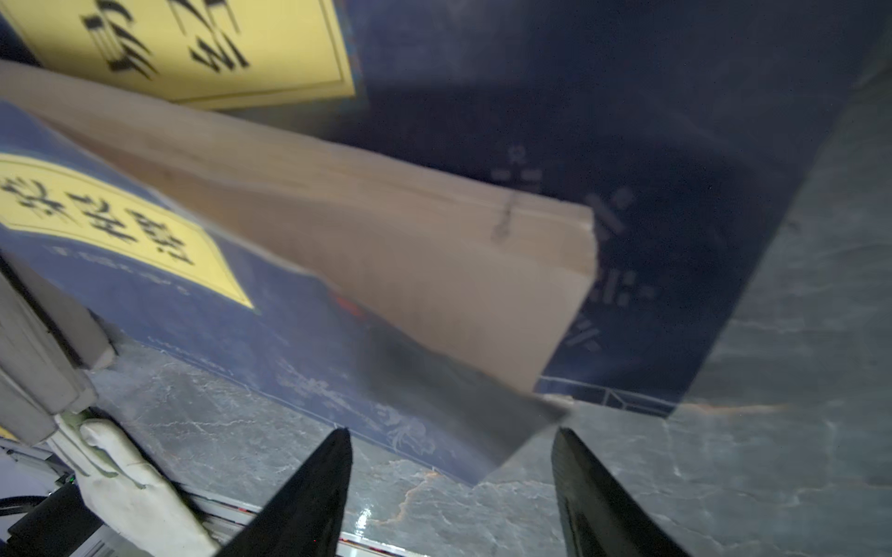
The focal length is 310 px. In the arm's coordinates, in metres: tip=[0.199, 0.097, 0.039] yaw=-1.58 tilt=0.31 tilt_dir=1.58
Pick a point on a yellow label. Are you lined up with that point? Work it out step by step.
Yellow label: at (215, 55)
Going straight down, the gripper lands at: (470, 372)
Offset right in the image ~ -0.054 m
Offset up in the image ~ 0.097 m
Image right, in the arm's axes = (cos(yaw), sin(yaw)) = (cos(-1.58), sin(-1.58)) = (-0.009, -1.000)
Image up, in the arm's axes = (-sin(yaw), cos(yaw)) = (1.000, -0.009)
Move = offset right * image right + offset up * image up = -0.054 * (-0.009, -1.000) + 0.097 * (1.000, -0.009) = (0.097, 0.053) m
Target = tip + move = (0.199, 0.097) + (0.097, 0.053) = (0.296, 0.150) m
Length of the move = sqrt(0.097**2 + 0.053**2) = 0.111 m
Lined up (within 0.02 m)? 0.111 >= 0.02, so no
